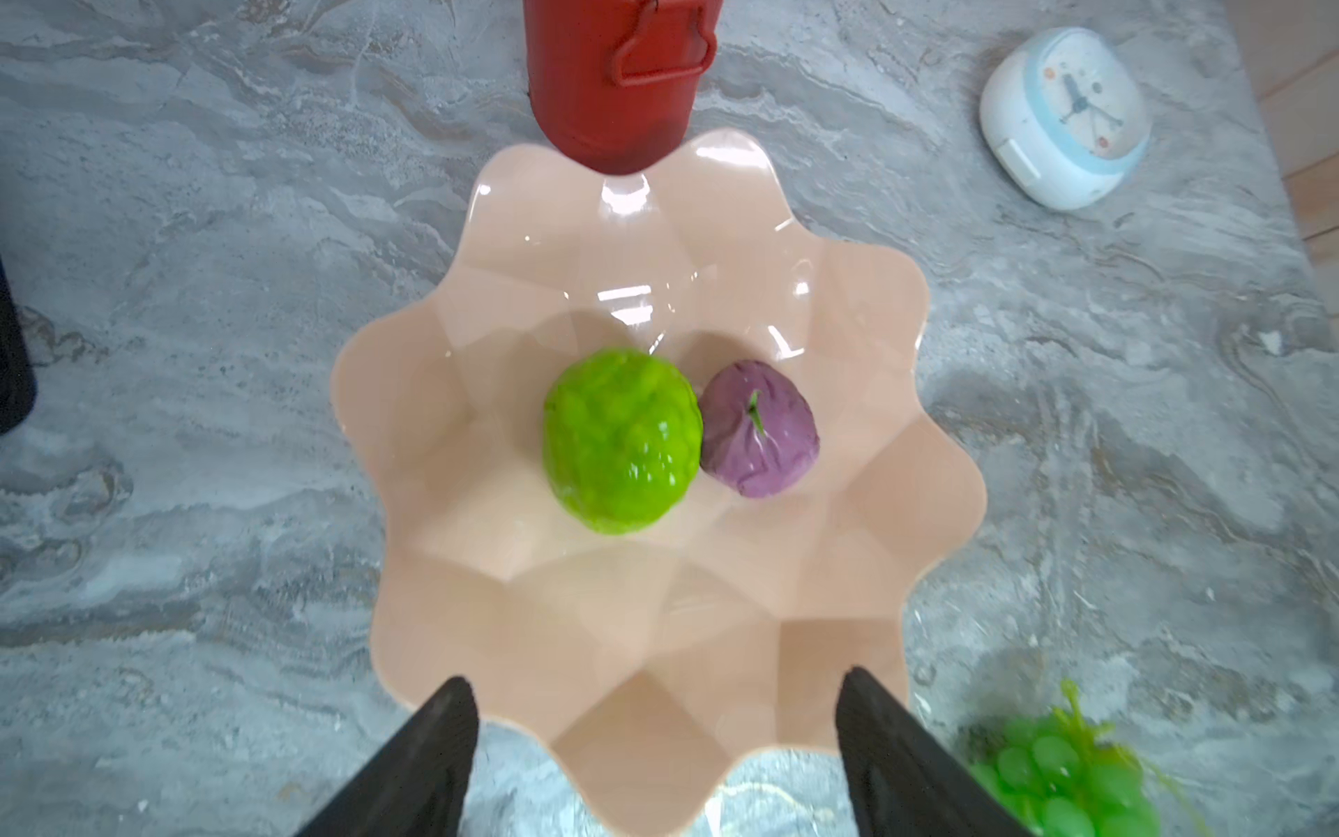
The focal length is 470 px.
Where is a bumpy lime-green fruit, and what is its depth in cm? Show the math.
Location: (621, 405)
Opposite edges: (543, 441), (701, 441)
Apparent span = 701 - 543 = 158 px
True span: about 6.0 cm
Distance = focal length * true span / apparent span = 470 * 6.0 / 158 = 17.8 cm
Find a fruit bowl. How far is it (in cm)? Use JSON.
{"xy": [667, 646], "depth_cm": 20.9}
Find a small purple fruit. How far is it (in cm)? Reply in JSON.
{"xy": [760, 434], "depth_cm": 19.3}
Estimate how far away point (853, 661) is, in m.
0.196
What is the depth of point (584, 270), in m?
0.219
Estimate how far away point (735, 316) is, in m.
0.240
